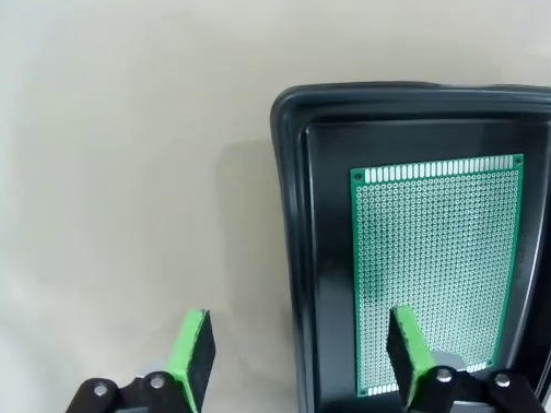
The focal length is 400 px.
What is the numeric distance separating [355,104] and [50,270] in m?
0.149

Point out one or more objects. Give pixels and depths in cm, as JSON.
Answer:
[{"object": "shallow black plastic tray", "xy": [292, 251], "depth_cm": 12.4}]

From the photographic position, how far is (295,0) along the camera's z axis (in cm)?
12.8

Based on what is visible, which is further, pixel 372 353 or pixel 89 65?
pixel 372 353

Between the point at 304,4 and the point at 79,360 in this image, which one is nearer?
the point at 304,4

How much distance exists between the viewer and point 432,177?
149 mm

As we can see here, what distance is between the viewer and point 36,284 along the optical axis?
162 mm

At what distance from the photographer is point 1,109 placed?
136mm

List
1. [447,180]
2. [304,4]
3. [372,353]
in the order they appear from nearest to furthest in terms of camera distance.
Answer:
[304,4] < [447,180] < [372,353]

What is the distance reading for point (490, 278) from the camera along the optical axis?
0.541 feet

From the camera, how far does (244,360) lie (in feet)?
0.577

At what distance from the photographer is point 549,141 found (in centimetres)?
14.3

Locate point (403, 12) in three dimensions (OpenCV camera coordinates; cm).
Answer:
(4.7, -7.3, 12.9)

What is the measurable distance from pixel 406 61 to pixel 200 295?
126mm

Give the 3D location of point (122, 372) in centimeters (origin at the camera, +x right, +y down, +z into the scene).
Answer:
(-7.9, 8.4, 17.8)

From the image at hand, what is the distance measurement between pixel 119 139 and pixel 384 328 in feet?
0.460

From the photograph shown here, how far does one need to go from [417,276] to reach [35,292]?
0.586 ft

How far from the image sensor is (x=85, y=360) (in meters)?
0.176
